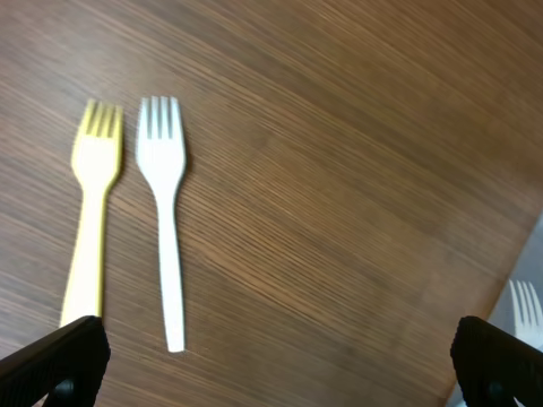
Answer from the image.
With respect to the gripper tips, the lateral displacement of the white plastic fork at (529,327) is 0.207 meters right.
The depth of the white plastic fork at (529,327) is 0.304 meters.
